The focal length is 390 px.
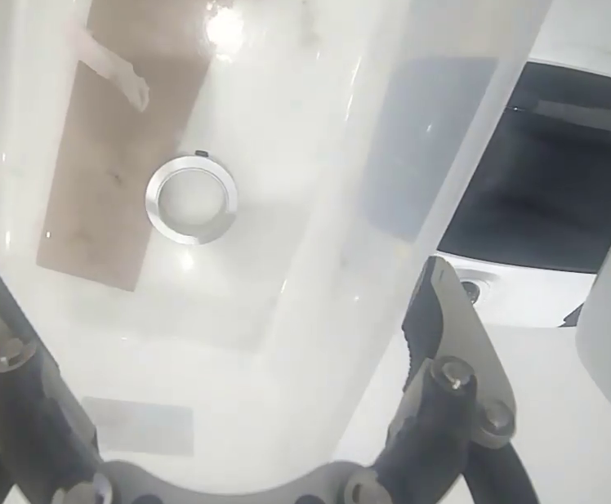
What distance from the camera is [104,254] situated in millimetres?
213

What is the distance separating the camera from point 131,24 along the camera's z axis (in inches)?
6.63

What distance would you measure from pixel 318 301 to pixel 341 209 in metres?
0.06

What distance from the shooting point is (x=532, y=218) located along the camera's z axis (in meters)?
0.70

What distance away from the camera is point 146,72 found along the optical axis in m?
0.18

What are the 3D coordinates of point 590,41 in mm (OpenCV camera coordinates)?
(424, -314, 622)

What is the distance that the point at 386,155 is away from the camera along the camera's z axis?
0.21m

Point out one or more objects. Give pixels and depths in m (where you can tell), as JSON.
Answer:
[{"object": "brown cardboard strip", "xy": [151, 81], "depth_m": 0.181}, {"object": "clear plastic bin", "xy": [513, 58]}, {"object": "silver metal ring", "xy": [190, 198]}]

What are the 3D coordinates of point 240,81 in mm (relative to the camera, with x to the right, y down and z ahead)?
(-32, -86, 192)

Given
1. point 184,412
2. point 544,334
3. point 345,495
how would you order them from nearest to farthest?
point 345,495, point 184,412, point 544,334

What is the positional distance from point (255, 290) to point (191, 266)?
1.68 inches

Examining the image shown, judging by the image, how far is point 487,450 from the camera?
0.09 metres

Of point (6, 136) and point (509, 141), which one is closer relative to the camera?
point (6, 136)

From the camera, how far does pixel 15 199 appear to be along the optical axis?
0.617ft

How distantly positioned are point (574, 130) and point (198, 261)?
67.0 centimetres

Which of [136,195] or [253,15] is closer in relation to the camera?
[253,15]

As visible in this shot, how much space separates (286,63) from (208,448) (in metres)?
0.20

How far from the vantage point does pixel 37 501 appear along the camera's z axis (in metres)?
0.06
